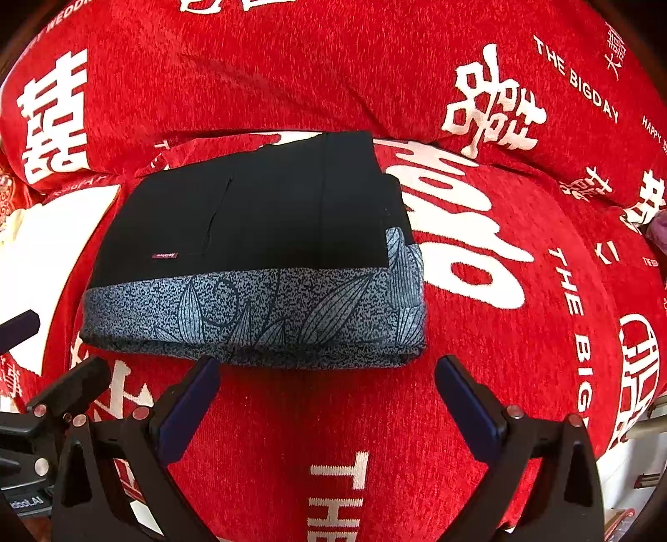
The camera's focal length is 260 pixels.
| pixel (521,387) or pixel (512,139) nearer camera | Pixel (521,387) |
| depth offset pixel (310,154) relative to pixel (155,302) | 69 mm |
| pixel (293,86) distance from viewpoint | 273 mm |
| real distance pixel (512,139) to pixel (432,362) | 387 mm |
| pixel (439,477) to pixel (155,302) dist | 230 mm |
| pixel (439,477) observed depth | 135 mm |
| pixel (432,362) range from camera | 179 mm |
